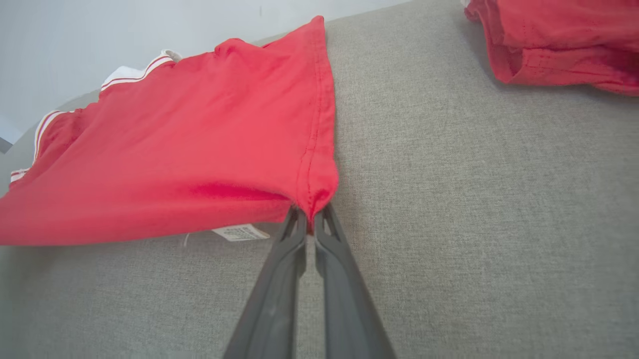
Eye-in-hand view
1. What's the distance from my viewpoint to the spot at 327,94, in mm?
approximately 221 millimetres
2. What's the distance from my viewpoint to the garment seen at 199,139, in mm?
approximately 215 millimetres
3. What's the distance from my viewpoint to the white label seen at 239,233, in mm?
approximately 165 millimetres
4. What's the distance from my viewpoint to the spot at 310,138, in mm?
approximately 183 millimetres
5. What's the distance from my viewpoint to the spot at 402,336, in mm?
approximately 124 millimetres
